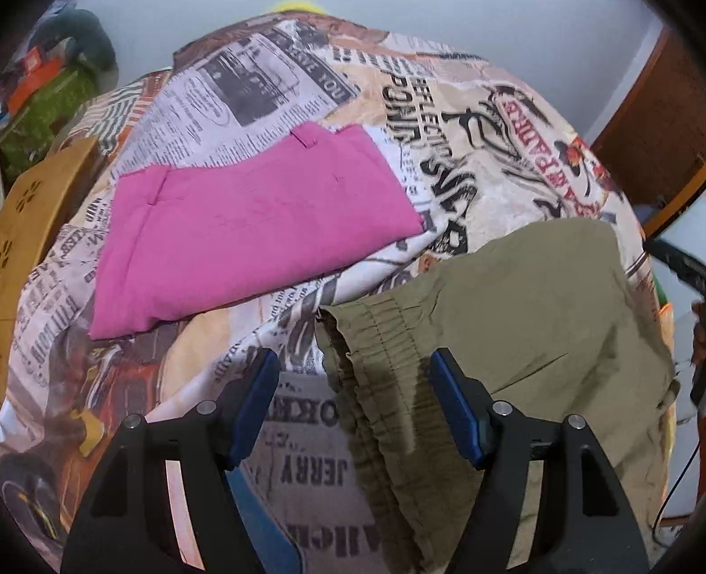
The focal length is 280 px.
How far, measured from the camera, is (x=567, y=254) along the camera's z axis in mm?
174

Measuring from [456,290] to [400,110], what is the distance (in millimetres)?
259

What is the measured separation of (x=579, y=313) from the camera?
15.1cm

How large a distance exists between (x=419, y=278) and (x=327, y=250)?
0.05 meters

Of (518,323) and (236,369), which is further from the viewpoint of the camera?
(518,323)

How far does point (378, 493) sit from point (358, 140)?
0.821 ft

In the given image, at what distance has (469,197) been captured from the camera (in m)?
0.18

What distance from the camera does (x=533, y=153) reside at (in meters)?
0.28

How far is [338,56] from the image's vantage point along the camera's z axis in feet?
0.90

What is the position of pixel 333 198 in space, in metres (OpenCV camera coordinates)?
(-0.013, -0.056, 0.170)

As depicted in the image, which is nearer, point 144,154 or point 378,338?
point 378,338

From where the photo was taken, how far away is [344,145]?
0.20 metres

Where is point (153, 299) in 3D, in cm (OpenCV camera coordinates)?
(-12.9, 0.9, 14.4)

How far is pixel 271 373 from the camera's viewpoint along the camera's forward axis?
0.335ft

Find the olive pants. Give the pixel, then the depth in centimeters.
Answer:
(532, 317), 14.9 centimeters

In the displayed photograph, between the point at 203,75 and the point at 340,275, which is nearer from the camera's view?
the point at 340,275

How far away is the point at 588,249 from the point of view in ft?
0.59

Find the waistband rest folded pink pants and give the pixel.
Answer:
(246, 228)

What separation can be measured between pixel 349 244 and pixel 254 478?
132 millimetres
